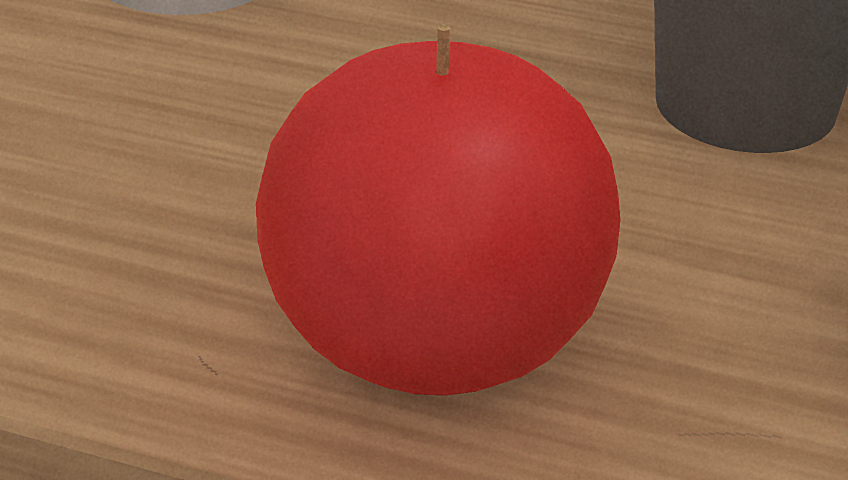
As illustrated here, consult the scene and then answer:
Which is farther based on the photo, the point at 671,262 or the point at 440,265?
the point at 671,262

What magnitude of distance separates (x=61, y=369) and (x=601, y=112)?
171 millimetres

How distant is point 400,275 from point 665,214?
0.397 ft

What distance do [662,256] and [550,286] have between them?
8.6 cm

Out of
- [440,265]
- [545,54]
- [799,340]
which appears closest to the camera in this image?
[440,265]

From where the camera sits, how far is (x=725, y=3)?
421 mm

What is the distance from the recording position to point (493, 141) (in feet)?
1.072

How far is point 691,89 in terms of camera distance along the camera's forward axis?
0.444m

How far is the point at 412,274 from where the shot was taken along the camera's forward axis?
1.060 ft

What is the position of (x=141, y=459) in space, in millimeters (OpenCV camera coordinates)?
(-59, 46, 350)

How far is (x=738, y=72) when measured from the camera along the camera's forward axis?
432 millimetres

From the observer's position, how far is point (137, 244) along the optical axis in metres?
0.410

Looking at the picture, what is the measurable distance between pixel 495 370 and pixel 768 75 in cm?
13.6

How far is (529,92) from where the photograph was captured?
339 millimetres

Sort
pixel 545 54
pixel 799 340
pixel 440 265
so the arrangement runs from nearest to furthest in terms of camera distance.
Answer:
pixel 440 265, pixel 799 340, pixel 545 54

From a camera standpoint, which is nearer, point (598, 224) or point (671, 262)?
point (598, 224)

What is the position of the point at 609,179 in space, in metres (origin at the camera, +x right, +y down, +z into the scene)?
(0.038, -0.012, 0.345)

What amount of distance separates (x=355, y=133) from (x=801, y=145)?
6.54 inches

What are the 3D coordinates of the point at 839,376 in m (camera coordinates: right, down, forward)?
(0.093, 0.030, 0.375)

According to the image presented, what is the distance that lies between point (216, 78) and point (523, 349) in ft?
0.560

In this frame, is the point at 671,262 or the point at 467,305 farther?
the point at 671,262

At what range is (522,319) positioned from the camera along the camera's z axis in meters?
0.332

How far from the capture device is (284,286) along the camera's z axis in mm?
342
